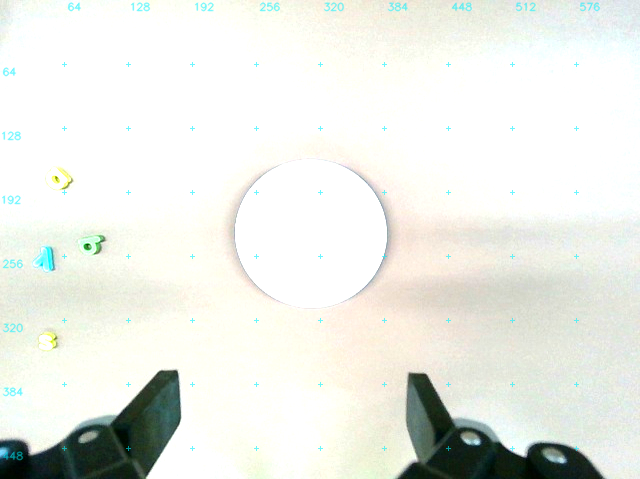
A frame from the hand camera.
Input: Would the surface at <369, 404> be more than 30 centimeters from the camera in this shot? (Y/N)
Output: Y.
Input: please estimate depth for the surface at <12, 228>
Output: 53.7 centimeters.
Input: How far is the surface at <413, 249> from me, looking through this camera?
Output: 53.3 centimeters.
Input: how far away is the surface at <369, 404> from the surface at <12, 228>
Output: 57.6 centimeters.
